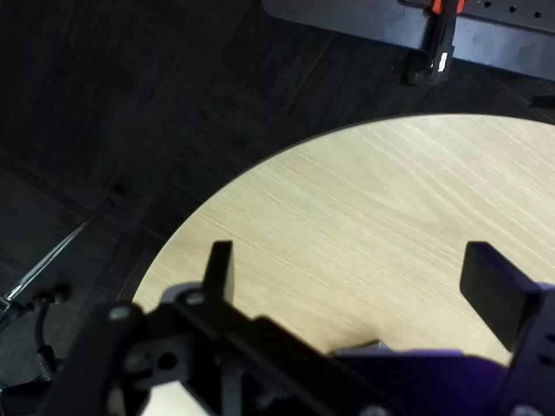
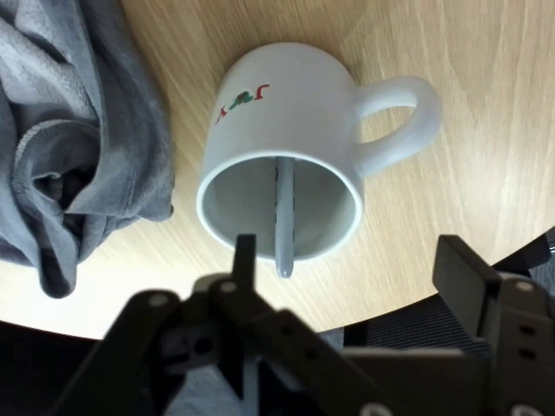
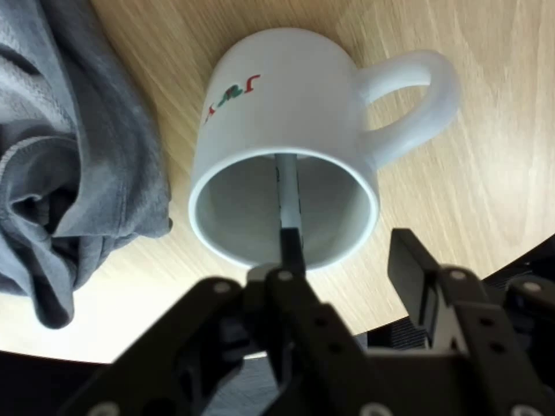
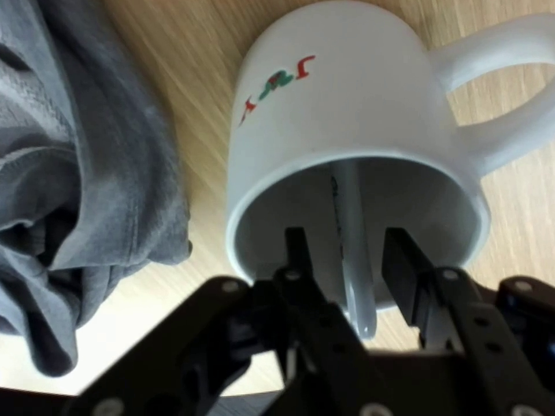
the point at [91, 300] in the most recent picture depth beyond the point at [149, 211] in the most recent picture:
49mm
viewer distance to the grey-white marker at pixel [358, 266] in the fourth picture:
165mm
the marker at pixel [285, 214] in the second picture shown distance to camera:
247mm
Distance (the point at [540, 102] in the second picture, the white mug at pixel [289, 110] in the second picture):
181mm
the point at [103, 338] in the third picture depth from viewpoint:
504mm
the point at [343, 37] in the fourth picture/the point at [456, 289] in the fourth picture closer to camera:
the point at [456, 289] in the fourth picture
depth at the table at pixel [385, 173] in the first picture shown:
502mm
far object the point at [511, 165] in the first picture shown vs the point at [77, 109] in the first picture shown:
the point at [77, 109] in the first picture shown
